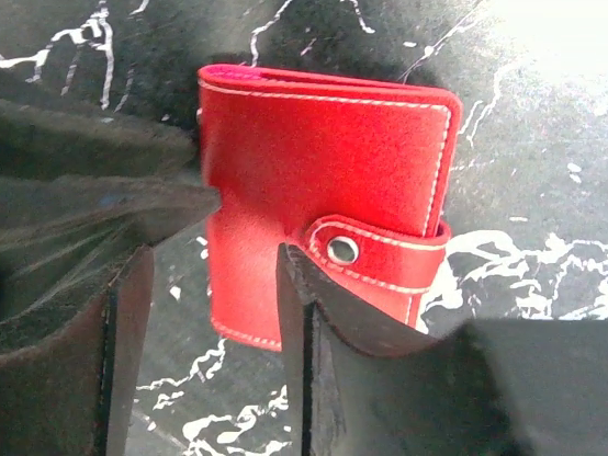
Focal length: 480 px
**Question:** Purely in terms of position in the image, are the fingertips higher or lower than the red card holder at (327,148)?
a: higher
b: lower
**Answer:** b

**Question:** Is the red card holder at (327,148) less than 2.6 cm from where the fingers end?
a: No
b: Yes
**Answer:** a

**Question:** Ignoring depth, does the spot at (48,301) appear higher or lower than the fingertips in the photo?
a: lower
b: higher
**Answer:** a

